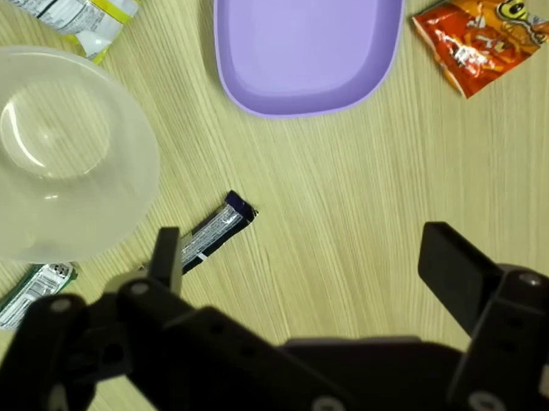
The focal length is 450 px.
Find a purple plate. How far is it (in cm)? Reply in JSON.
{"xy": [310, 102], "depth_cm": 47.5}
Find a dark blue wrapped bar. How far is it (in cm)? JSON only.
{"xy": [218, 230], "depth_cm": 52.0}
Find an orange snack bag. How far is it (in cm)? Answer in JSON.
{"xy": [481, 35], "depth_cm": 44.7}
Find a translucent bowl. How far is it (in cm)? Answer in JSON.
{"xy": [33, 154], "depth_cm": 46.0}
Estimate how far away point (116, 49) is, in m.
0.427
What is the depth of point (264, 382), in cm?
7.4
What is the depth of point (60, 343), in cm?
9.2
